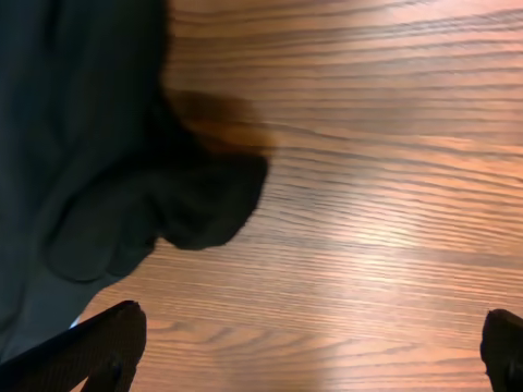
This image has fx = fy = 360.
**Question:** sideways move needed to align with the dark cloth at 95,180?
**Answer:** Left by 0.110 metres.

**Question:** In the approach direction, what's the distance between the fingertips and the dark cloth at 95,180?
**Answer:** About 0.091 metres.

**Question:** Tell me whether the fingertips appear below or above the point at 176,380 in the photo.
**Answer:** Above.

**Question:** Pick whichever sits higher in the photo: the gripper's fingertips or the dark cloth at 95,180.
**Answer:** The dark cloth at 95,180.

